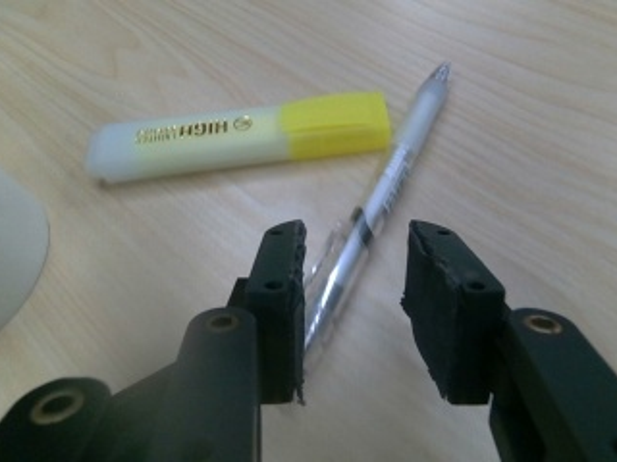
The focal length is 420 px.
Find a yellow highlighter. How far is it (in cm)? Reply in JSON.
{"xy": [326, 126], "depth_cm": 15.8}
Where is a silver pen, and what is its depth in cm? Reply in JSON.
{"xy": [332, 274], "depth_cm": 13.4}
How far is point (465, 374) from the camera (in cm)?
7.7
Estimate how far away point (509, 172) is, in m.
0.158
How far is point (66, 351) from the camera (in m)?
0.140
